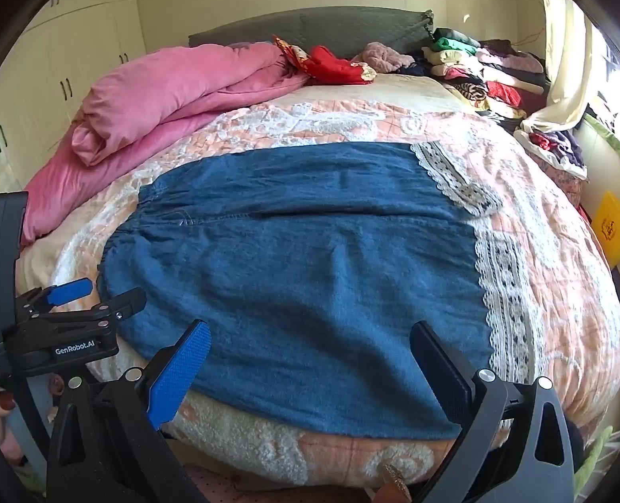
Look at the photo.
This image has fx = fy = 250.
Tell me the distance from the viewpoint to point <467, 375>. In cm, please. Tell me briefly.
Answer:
The camera is separated from point <467, 375> by 6.3 cm.
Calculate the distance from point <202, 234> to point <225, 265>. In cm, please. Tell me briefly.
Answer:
Point <202, 234> and point <225, 265> sit about 5.6 cm from each other.
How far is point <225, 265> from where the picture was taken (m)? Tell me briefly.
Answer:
Measured from the camera, point <225, 265> is 0.222 m away.
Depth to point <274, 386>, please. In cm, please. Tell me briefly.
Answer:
The z-distance from the camera to point <274, 386> is 15.7 cm.
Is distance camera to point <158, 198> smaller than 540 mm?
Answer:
Yes.
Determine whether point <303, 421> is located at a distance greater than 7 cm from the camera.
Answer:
Yes.
